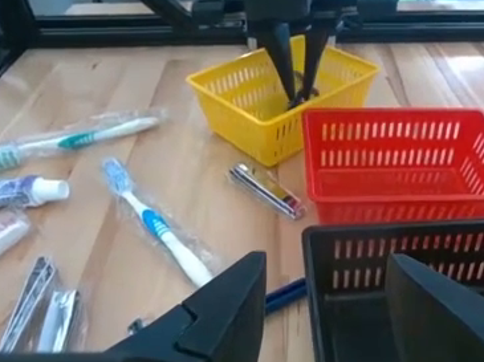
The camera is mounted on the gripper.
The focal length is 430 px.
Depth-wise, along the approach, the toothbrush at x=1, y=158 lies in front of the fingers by 10.6 in.
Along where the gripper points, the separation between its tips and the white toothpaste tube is 8.7 in.
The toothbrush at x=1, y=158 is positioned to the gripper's left.
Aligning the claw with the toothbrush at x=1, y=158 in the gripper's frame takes 10.6 in to the left and 1.9 in down.
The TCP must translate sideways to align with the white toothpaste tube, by 8.7 in to the left.
